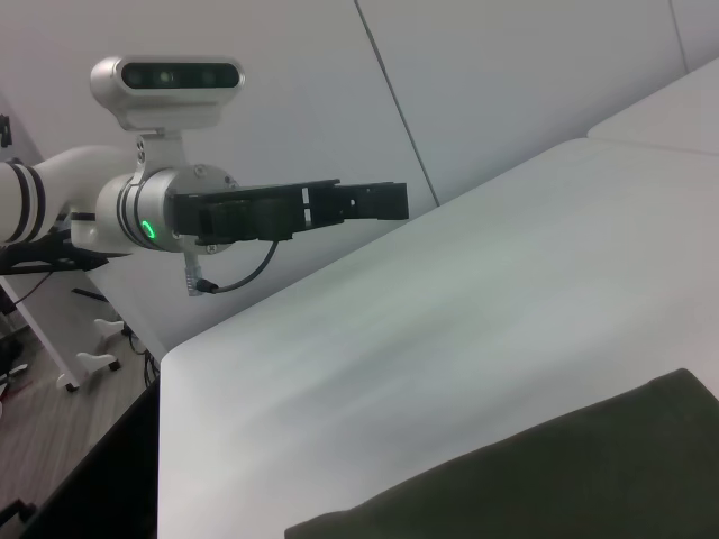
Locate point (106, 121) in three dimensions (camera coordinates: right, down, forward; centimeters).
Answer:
(-28.7, -16.7, 76.0)

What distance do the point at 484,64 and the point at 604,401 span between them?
1.843 feet

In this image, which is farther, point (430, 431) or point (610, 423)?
point (430, 431)

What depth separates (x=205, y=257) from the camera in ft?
2.748

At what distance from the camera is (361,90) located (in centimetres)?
82.0

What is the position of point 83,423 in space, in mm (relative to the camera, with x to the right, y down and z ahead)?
(-884, 475, 2152)

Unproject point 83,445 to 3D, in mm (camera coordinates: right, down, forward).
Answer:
(-820, 503, 1998)

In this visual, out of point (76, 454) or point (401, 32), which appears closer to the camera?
point (401, 32)

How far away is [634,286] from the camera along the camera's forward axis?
511mm

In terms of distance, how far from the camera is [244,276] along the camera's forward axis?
0.857 m

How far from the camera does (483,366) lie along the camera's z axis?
503mm

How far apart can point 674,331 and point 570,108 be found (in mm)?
519

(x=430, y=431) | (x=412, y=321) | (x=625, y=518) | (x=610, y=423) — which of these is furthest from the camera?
(x=412, y=321)

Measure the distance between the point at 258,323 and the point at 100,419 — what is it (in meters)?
1.561

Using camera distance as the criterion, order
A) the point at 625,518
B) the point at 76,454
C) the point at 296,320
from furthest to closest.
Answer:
the point at 76,454
the point at 296,320
the point at 625,518

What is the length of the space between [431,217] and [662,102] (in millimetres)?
314

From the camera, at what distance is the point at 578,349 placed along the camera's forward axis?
1.547 feet

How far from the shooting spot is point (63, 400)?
7.967ft

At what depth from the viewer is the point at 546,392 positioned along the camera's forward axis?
0.444 metres

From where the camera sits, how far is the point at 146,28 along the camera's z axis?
0.742 meters

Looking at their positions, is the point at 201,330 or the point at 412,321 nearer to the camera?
the point at 412,321

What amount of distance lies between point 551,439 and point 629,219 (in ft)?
0.989

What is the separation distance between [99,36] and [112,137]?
4.19 inches
